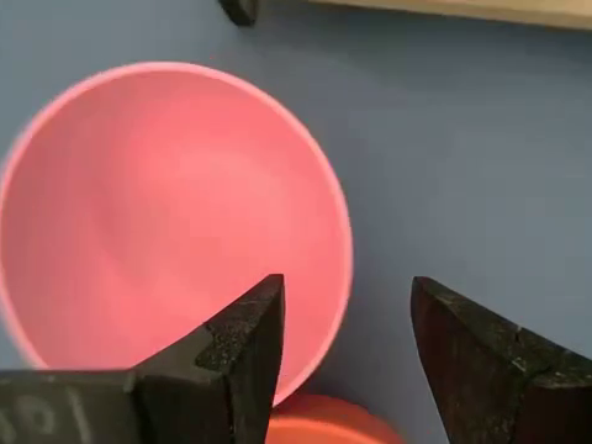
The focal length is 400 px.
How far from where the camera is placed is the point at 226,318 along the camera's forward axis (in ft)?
0.255

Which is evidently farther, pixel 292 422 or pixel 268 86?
pixel 268 86

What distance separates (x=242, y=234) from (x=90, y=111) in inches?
3.67

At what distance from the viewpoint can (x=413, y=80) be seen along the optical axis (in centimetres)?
21.7

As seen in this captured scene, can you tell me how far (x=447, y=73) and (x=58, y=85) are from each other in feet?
0.749

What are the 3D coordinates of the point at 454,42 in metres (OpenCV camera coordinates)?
(0.087, -0.098, 0.214)

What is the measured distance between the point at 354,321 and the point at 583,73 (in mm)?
184

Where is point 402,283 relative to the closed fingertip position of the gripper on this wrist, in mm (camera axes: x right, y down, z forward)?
(46, 16, 115)

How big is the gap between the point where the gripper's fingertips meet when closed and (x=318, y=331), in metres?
0.067

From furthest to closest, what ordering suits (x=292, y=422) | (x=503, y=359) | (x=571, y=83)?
(x=571, y=83), (x=292, y=422), (x=503, y=359)

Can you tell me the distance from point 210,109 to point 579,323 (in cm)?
22.5

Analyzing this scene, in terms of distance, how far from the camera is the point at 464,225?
0.217 metres

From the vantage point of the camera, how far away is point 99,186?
0.212 m

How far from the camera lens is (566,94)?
0.681 feet

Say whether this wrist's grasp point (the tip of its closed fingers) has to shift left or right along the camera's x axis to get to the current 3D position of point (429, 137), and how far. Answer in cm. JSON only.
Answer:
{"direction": "right", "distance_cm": 5.9}

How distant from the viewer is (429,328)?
89mm

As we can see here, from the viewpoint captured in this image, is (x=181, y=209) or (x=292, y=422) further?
(x=181, y=209)

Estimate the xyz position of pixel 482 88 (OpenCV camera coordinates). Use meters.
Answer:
(0.102, -0.073, 0.213)

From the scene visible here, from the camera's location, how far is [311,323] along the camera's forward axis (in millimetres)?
173

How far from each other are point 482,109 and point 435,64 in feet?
0.116

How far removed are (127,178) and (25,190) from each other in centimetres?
4.9

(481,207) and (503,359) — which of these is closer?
(503,359)

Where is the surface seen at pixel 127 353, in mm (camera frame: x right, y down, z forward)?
(-82, 64, 196)

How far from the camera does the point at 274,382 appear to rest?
91 mm

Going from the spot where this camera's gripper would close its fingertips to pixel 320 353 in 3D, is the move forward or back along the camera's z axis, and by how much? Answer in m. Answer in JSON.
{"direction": "forward", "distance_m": 0.058}

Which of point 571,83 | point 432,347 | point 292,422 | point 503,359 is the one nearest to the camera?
point 503,359

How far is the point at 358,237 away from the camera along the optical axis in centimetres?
22.6
